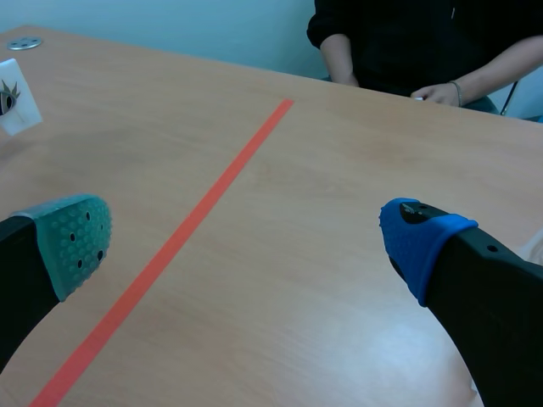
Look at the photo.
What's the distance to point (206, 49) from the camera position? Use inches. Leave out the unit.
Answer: 42.6
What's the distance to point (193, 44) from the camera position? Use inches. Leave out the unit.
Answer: 41.8
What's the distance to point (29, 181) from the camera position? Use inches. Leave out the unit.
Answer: 17.9
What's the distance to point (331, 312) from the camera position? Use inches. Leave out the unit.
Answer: 12.9
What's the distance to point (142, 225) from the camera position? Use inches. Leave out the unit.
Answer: 15.8
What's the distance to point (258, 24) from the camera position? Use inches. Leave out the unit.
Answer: 41.8
